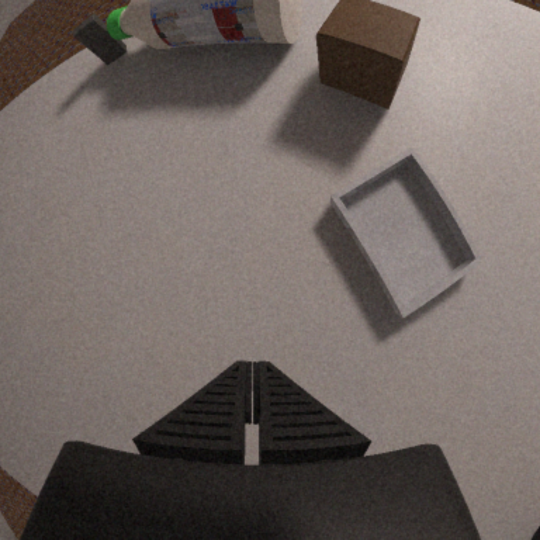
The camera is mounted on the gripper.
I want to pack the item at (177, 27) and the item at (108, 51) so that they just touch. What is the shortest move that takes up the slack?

roughly 1 centimetre

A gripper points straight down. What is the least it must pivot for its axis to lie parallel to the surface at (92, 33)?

roughly 1 degree

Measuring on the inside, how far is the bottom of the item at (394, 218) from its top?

roughly 1 centimetre

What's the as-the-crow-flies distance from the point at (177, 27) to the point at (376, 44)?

roughly 12 centimetres

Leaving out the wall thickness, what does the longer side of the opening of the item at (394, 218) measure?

roughly 6 centimetres

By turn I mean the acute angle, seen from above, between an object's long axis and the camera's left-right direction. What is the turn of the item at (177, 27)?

roughly 15 degrees

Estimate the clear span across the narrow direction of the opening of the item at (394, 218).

roughly 5 centimetres

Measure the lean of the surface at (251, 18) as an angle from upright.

roughly 14 degrees

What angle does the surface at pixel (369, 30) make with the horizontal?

roughly 0 degrees

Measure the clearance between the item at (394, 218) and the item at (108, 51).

roughly 23 centimetres

